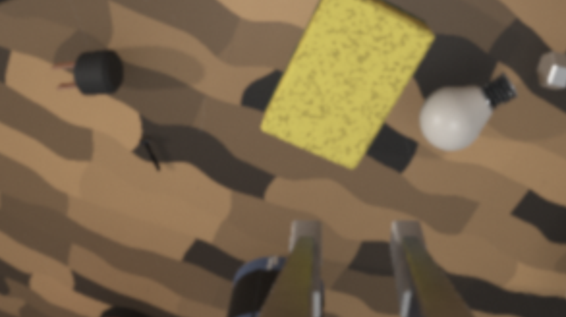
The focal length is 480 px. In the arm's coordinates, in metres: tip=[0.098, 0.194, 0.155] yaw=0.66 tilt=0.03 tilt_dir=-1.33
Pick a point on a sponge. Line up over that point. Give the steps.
Sponge: at (346, 74)
Spot straight below the gripper: (348, 103)
Error right in the image ≈ -0.001 m
Error up in the image ≈ 0.016 m
Image right, in the arm's axes = (cos(yaw), sin(yaw)) = (cos(0.66), sin(0.66)) = (0.790, 0.613)
Image up, in the arm's axes = (-sin(yaw), cos(yaw)) = (-0.613, 0.790)
Move = error right * image right + error up * image up = -0.001 * (0.790, 0.613) + 0.016 * (-0.613, 0.790) = (-0.011, 0.012) m
Goal = tip + move = (0.098, 0.194) + (-0.011, 0.012) = (0.087, 0.206) m
Length of the move = sqrt((-0.011)^2 + 0.012^2) = 0.016 m
Lined up to begin with (within 0.02 m)? 0.016 < 0.02, so yes
